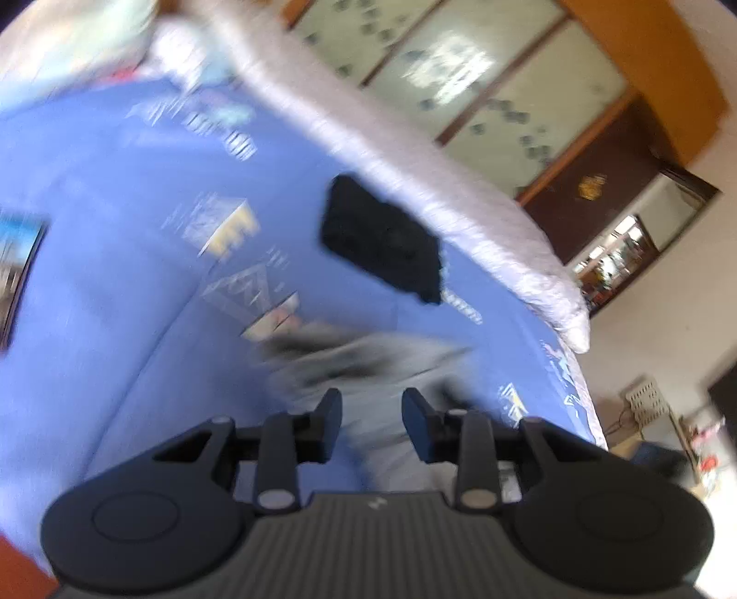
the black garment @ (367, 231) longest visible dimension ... 22.4 cm
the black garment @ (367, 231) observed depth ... 50.9 cm
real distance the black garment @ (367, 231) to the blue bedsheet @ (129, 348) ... 37.4 cm
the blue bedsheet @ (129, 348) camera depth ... 22.2 cm
